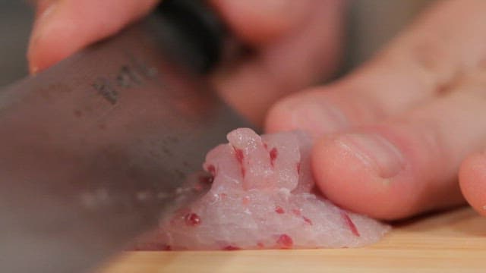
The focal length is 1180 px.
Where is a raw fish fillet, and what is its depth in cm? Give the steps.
Position in the image: (260, 201)
Edge pixels: (180, 201), (387, 226)
Apparent span = sqrt((387 - 180)**2 + (226 - 201)**2) = 209 px
Actual span ~ 3.7 cm
Distance from the camera = focal length * actual span / apparent span = 1180 * 3.7 / 209 = 20.9 cm
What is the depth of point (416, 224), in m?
0.224
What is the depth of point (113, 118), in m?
0.211
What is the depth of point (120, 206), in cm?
19.1
